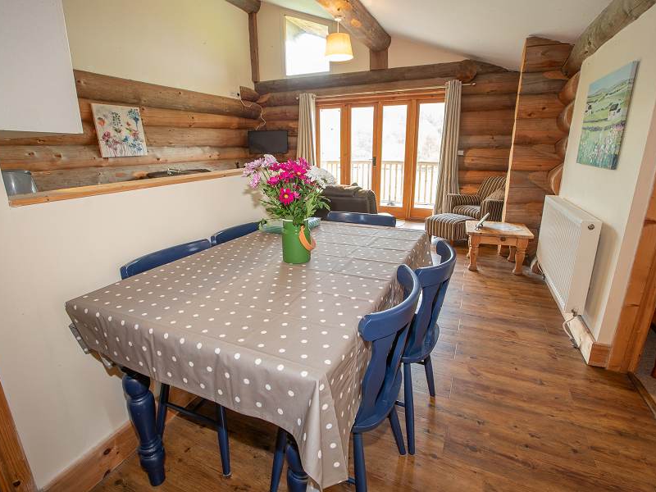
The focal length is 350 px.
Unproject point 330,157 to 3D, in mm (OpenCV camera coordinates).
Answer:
(61, -1701, 6641)

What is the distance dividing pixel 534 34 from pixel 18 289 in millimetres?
4501

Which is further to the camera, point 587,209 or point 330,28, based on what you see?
point 330,28

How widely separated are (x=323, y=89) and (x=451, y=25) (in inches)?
107

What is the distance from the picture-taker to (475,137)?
5.37m

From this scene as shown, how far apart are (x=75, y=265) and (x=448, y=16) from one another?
3901mm

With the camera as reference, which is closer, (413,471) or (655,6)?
(413,471)

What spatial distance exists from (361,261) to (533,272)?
9.64ft

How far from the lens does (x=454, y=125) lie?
17.3ft

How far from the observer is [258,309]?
1.18m

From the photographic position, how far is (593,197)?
2550mm

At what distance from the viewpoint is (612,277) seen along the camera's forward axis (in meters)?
2.04

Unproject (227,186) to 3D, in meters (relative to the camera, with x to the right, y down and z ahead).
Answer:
(-0.64, -0.38, 2.24)

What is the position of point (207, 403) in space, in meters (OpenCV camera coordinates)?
(-0.66, 0.87, 1.92)

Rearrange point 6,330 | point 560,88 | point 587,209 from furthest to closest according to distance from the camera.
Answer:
point 560,88 > point 587,209 > point 6,330

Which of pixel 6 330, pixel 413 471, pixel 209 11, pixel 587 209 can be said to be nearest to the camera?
pixel 6 330

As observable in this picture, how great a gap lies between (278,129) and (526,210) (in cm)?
463

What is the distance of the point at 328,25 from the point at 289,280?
605 cm

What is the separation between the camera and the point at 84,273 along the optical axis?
56.9 inches

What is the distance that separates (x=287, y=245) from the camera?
1.59 metres

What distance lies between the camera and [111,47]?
14.0 feet

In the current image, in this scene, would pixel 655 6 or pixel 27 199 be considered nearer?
pixel 27 199

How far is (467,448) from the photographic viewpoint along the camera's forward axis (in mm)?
1595
